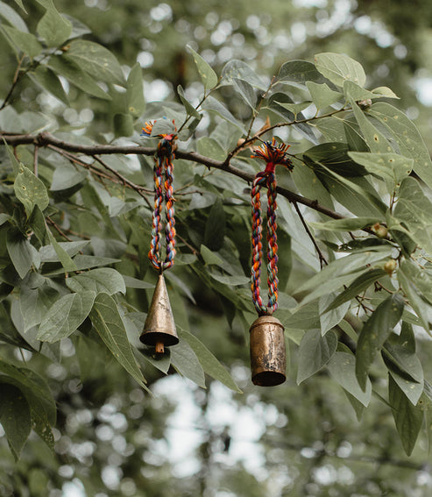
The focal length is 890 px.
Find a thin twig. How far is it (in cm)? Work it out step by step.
Location: (279, 126)
Edge pixels: (225, 159), (343, 107)
Span in the image = √((343 − 225)² + (159 − 107)²) = 129 px
True span ≈ 13.4 cm
Depth = focal length × true span / span in the image = 890 × 13.4 / 129 = 92.4 cm
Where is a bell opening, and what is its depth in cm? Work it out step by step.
Location: (159, 338)
Edge pixels: (139, 337), (178, 340)
Span in the image = √((178 − 139)² + (340 − 337)²) = 39 px
True span ≈ 3.7 cm
Depth = focal length × true span / span in the image = 890 × 3.7 / 39 = 84.4 cm
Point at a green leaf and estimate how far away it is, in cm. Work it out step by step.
Location: (342, 272)
Edge pixels: (297, 292), (390, 246)
Span in the image = √((390 − 297)² + (292 − 246)²) = 104 px
True span ≈ 8.6 cm
Depth = focal length × true span / span in the image = 890 × 8.6 / 104 = 73.6 cm
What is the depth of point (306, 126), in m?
0.915
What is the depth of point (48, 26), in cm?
110.7
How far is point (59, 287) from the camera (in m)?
0.916
